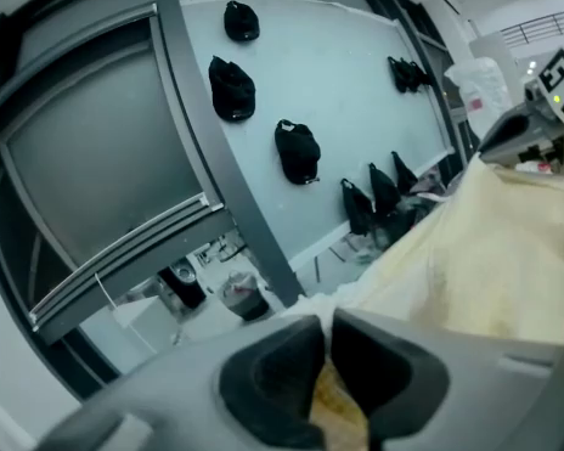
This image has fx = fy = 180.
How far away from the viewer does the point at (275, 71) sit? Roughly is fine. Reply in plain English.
Relative to the camera, the point at (275, 71) sits at a depth of 61 cm.
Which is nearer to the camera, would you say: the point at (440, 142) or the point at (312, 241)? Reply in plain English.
Between the point at (440, 142) and the point at (312, 241), the one that comes first in depth is the point at (312, 241).
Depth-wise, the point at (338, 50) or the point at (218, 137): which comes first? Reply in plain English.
When the point at (338, 50) and the point at (218, 137) are compared by distance to the camera, the closer is the point at (218, 137).
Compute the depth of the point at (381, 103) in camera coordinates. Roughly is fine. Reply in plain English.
From the viewpoint of this photo, the point at (381, 103) is 79 cm away.
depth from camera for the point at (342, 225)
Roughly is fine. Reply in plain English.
The camera is separated from the point at (342, 225) by 75 cm.
